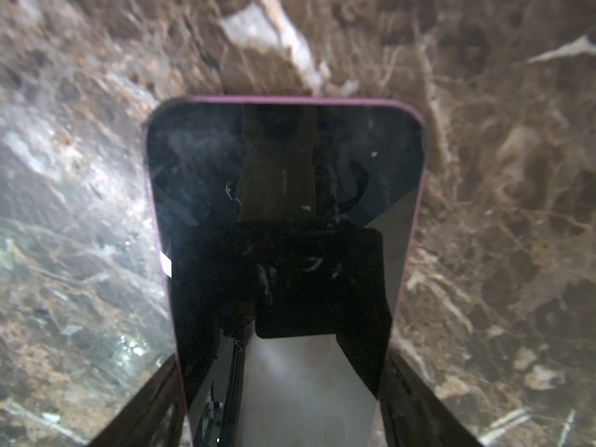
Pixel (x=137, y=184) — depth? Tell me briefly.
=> 7 cm.
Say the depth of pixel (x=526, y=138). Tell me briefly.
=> That's 7 cm.
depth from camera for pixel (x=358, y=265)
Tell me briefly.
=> It's roughly 8 cm from the lens.
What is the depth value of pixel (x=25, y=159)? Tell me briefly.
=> Roughly 6 cm.
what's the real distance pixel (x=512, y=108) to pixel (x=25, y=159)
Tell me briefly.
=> Roughly 13 cm in a straight line.
